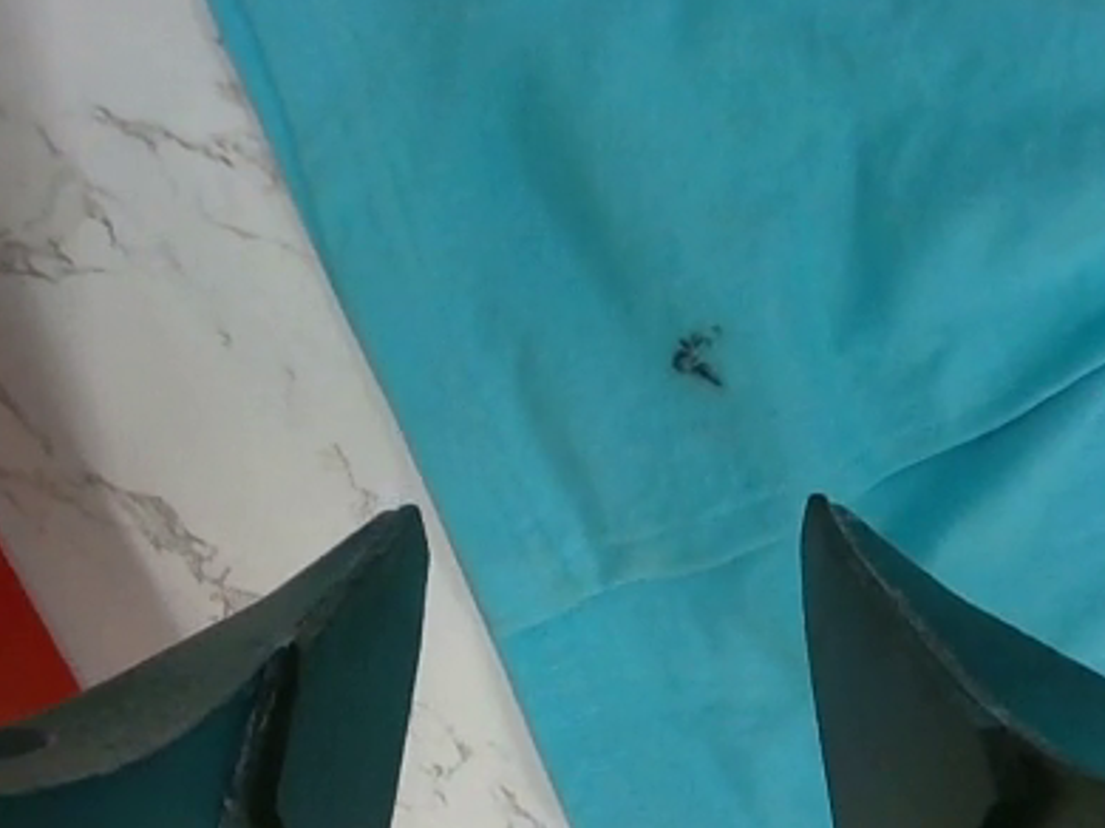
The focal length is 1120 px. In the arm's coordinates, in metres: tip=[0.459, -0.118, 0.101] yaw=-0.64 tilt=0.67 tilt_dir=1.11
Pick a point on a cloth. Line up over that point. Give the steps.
Cloth: at (953, 117)
Spot straight below the gripper: (668, 389)
Gap right in the image ≈ 0.054 m
Gap up in the image ≈ 0.054 m
Image right, in the arm's axes = (cos(yaw), sin(yaw)) = (cos(-0.64), sin(-0.64)) = (0.802, -0.597)
Image up, in the arm's axes = (-sin(yaw), cos(yaw)) = (0.597, 0.802)
Move = gap right × image right + gap up × image up = 0.054 × (0.802, -0.597) + 0.054 × (0.597, 0.802) = (0.076, 0.011) m
Goal = tip + move = (0.459, -0.118) + (0.076, 0.011) = (0.535, -0.107) m
Length of the move = √(0.076² + 0.011²) = 0.077 m
Already lined up (within 0.02 m)? 0.077 ≥ 0.02, so no
